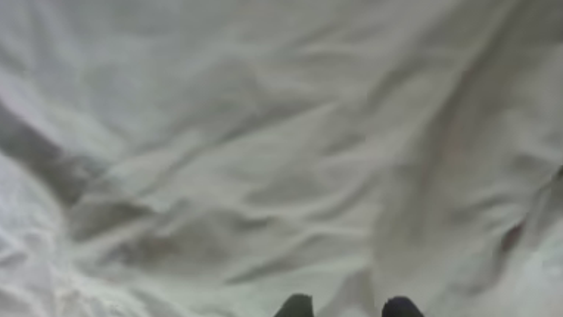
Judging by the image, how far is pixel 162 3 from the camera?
167 millimetres

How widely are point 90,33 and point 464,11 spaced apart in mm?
130

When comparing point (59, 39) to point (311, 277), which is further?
point (311, 277)

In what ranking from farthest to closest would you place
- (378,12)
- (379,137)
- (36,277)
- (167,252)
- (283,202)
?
1. (36,277)
2. (167,252)
3. (283,202)
4. (379,137)
5. (378,12)

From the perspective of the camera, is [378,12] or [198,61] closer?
[378,12]

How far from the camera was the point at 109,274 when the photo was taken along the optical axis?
24.6cm

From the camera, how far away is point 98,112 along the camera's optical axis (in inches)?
7.78

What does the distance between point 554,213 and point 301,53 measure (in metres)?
0.111

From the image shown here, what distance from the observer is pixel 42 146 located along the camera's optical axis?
0.702ft

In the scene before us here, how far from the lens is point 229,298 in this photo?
9.23 inches

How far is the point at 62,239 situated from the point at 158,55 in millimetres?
114

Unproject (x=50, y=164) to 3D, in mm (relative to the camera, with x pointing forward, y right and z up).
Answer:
(218, -97, -2)

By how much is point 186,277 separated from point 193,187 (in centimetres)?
5.3

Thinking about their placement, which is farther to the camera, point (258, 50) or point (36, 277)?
point (36, 277)

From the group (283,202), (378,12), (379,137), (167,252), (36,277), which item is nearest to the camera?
(378,12)

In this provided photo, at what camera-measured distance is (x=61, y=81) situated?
195mm

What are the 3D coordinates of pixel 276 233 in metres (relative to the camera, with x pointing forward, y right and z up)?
(0.207, -0.001, -0.032)

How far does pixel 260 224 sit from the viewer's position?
207mm

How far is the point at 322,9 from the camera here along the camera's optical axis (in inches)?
6.05

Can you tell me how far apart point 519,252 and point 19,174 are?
0.215m

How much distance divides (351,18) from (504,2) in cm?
4.8

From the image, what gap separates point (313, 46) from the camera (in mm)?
161

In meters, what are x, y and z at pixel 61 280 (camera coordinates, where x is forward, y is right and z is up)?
(0.257, -0.109, -0.061)
